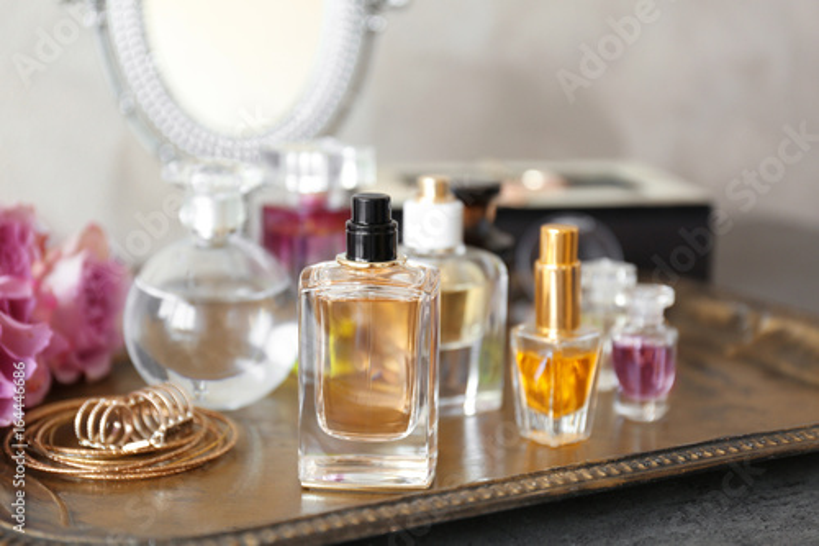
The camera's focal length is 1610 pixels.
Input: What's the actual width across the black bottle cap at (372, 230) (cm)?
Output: 1.9 centimeters
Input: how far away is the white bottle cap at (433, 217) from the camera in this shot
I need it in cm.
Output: 72.1 centimeters
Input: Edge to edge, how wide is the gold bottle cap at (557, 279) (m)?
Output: 0.019 meters
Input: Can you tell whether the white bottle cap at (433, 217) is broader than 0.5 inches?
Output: yes
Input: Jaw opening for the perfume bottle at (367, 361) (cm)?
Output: 5.6 centimeters
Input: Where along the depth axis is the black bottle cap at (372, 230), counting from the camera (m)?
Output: 0.634 meters
